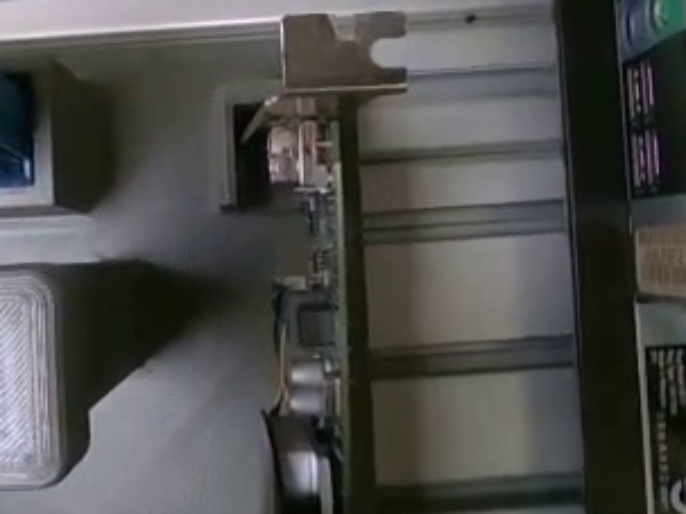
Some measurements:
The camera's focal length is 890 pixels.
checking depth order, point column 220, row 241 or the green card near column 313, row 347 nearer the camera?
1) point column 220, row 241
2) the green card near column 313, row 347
2)

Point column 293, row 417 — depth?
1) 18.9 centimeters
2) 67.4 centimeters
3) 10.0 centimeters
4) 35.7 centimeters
1)

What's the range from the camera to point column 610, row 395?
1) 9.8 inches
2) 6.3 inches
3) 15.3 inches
1)

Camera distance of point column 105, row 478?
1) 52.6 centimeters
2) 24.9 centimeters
2)

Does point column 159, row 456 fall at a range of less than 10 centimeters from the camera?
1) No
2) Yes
1)

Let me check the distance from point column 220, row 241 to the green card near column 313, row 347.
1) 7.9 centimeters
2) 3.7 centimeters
1)

